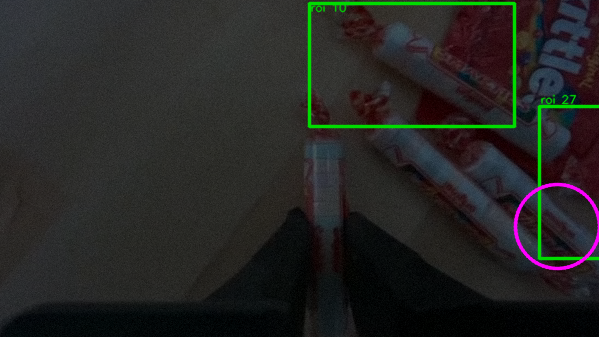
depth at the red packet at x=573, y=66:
114 millimetres
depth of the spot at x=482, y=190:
107 millimetres
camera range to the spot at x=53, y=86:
101 millimetres
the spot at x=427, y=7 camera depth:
115 millimetres
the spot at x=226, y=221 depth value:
107 millimetres
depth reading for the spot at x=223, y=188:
107 millimetres
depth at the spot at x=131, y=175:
103 millimetres
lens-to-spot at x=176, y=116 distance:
105 millimetres
